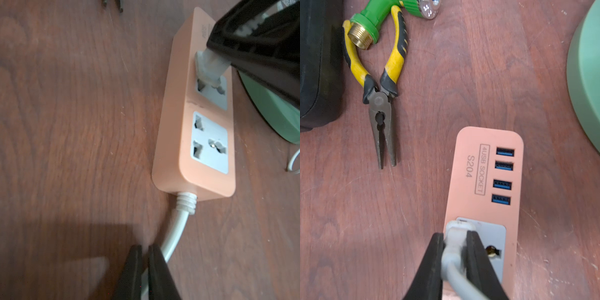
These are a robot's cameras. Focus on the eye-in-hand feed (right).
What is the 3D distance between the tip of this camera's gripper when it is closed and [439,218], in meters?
0.051

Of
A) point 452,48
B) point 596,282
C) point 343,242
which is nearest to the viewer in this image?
point 596,282

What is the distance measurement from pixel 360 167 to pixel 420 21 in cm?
15.8

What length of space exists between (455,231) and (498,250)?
30 millimetres

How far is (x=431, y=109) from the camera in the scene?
0.543 ft

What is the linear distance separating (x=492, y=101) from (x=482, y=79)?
0.080 ft

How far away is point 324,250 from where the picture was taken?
154mm

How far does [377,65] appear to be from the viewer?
0.183 m

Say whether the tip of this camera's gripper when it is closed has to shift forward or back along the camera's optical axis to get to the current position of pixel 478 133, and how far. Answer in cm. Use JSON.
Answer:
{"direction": "forward", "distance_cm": 2.9}

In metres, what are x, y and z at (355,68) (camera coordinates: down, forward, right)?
(-0.075, 0.167, -0.091)

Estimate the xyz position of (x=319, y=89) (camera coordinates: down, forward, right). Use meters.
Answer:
(-0.049, 0.151, -0.113)

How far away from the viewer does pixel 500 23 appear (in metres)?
0.173

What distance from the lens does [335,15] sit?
0.586 ft

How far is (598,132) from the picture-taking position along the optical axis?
0.124 meters

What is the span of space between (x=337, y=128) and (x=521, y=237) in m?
0.196

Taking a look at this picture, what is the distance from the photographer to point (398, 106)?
0.559 ft

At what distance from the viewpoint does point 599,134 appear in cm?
12.4

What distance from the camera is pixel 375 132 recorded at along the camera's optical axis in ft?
0.514

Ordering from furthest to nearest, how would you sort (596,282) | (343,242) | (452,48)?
(452,48), (343,242), (596,282)

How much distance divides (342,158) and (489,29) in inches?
7.58

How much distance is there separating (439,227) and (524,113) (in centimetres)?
12.1

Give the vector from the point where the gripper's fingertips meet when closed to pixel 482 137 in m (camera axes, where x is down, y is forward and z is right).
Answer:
(-0.058, 0.027, 0.020)

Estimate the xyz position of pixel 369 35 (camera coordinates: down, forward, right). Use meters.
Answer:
(-0.109, 0.174, -0.081)

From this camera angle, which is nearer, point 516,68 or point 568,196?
point 568,196

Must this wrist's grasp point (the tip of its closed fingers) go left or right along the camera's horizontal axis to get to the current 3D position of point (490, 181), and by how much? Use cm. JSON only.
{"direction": "right", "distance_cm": 2.2}

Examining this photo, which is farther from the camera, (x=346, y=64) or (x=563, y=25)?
(x=346, y=64)

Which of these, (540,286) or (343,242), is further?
(343,242)
